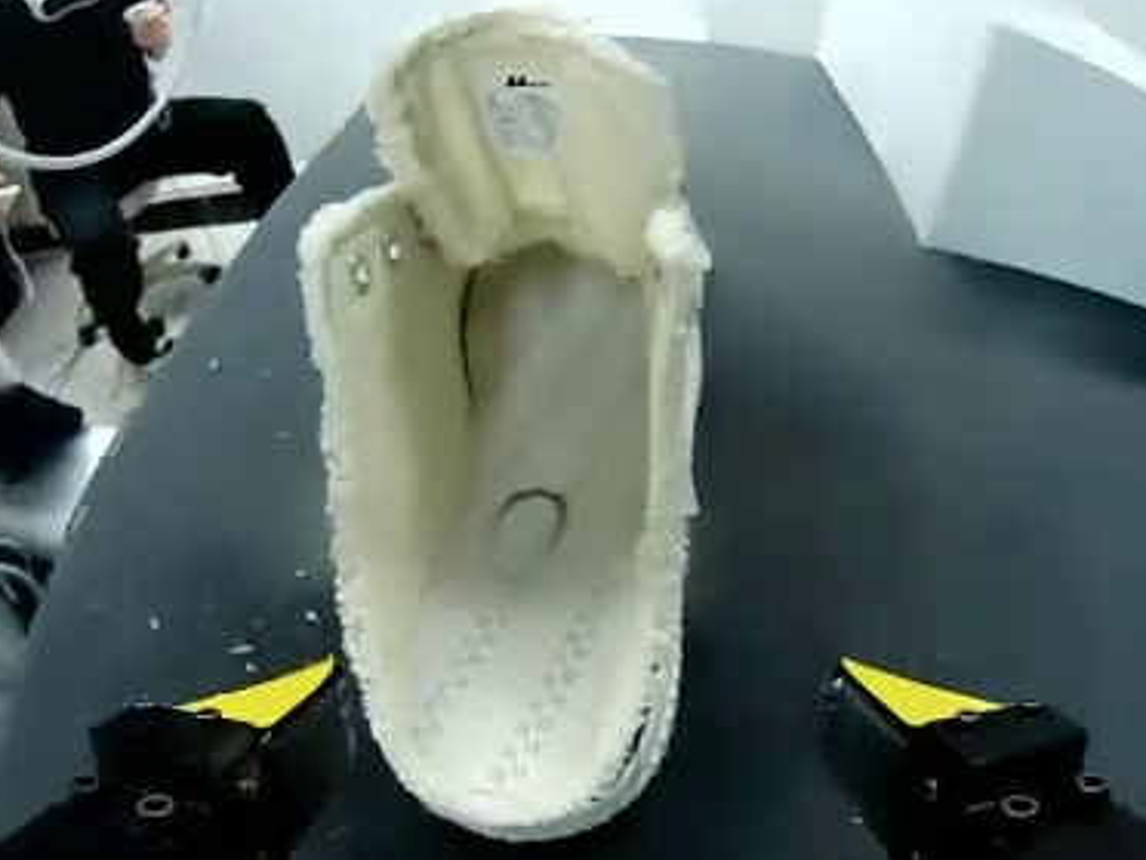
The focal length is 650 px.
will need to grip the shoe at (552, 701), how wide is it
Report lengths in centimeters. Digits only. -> 8.3
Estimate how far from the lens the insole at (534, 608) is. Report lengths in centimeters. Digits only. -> 17.8
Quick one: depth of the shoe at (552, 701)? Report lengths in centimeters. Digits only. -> 15.9
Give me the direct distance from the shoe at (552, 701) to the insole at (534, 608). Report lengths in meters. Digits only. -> 0.029
